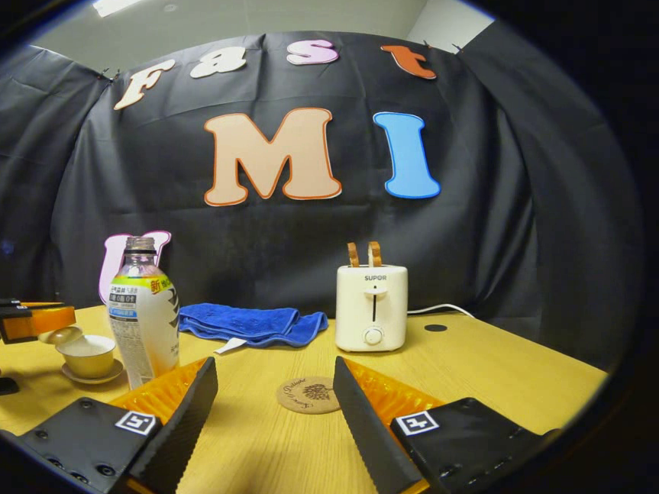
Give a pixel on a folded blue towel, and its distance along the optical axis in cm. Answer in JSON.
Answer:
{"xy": [250, 322], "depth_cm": 52.4}

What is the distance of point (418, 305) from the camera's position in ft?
2.239

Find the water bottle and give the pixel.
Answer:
(143, 318)

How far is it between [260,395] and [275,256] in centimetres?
47.8

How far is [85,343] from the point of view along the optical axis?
178 mm

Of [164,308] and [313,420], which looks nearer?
[164,308]

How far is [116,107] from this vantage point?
599mm

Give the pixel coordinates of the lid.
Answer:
(60, 335)

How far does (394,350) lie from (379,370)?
92 millimetres

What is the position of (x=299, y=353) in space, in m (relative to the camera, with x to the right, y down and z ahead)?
(-0.049, 0.230, 0.424)

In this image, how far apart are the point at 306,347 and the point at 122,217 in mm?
804

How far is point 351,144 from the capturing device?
66.5 centimetres

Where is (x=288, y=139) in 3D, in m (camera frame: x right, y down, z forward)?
(-0.105, -0.353, 0.638)

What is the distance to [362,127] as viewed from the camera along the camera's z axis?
0.664 metres

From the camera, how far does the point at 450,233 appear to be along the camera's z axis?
2.205 feet

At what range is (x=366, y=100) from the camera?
26.06 inches

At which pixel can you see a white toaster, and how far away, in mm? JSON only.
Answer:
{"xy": [372, 307], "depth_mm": 405}

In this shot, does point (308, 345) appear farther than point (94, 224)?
No

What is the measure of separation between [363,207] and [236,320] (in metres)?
0.480

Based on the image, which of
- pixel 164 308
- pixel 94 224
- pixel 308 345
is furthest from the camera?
pixel 94 224

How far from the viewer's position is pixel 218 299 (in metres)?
0.691

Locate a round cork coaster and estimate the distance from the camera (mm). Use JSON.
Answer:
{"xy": [311, 395], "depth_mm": 263}

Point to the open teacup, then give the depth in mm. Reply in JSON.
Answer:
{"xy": [88, 353], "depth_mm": 161}
